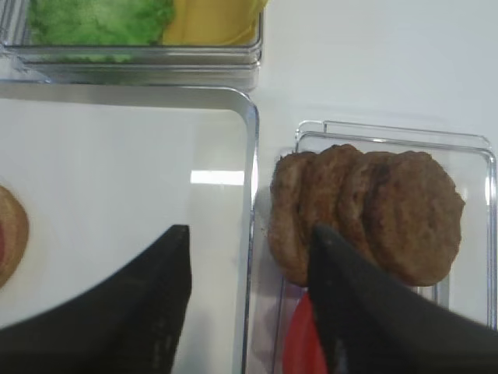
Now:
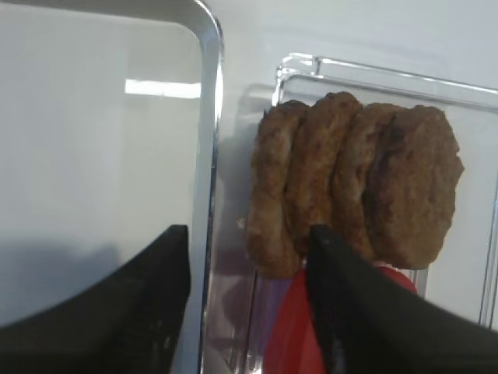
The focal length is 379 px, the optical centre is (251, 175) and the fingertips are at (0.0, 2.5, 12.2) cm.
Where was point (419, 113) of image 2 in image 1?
[405, 155]
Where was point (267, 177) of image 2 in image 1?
[280, 197]
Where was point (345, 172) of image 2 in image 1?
[345, 198]
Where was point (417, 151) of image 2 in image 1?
[405, 182]
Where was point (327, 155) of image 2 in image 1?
[330, 186]
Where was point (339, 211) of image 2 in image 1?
[344, 228]
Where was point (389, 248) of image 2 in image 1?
[388, 258]
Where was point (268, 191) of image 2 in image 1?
[281, 206]
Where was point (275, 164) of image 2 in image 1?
[285, 188]
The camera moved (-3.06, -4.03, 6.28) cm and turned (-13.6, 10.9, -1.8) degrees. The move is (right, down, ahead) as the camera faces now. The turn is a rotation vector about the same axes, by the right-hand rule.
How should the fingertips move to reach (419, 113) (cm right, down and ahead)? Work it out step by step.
In image 1: (405, 155)
Lens distortion: small
Without the rotation = (405, 155) rotated by (13.6, -10.9, 1.8) degrees = (332, 69)
Shift in x = 332 - 419 = -87 px
Pixels from centre = 332 - 251 = 81 px
Depth = (focal length · move right - pixels from centre · move ahead) / shift = (379 · (-3.06) - 81 · 6.28) / (-87) = (-1159.74 - 508.68) / (-87) = -1668.42 / (-87) = 19.2 cm
Right of the camera = (x - centre x) · depth / focal length = (419 - 251) · 19.2 / 379 = 8.5 cm
Down from the camera = (y - centre y) · depth / focal length = (113 - 175) · 19.2 / 379 = -3.1 cm
From the fingertips = (right, down, depth) - fingertips = (8.5, -3.1, 19.2) - (0.0, 2.5, 12.2) = (8.5, -5.6, 7.0) cm
Is that point where the fingertips would close? no
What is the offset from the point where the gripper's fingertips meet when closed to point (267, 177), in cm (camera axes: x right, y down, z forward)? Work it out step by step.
In image 1: (280, 197)
Lens distortion: small
Without the rotation = (280, 197) rotated by (13.6, -10.9, 1.8) degrees = (208, 106)
Shift in y = 106 - 177 = -71 px
Pixels from centre = 106 - 175 = -69 px
Depth = (focal length · move down - pixels from centre · move ahead) / shift = (379 · (-4.03) - (-69) · 6.28) / (-71) = (-1527.37 - (-433.32)) / (-71) = -1094.05 / (-71) = 15.4 cm
Right of the camera = (x - centre x) · depth / focal length = (267 - 251) · 15.4 / 379 = 0.7 cm
Down from the camera = (y - centre y) · depth / focal length = (177 - 175) · 15.4 / 379 = 0.1 cm
From the fingertips = (right, down, depth) - fingertips = (0.7, 0.1, 15.4) - (0.0, 2.5, 12.2) = (0.7, -2.4, 3.2) cm
Is that point where the fingertips would close? no
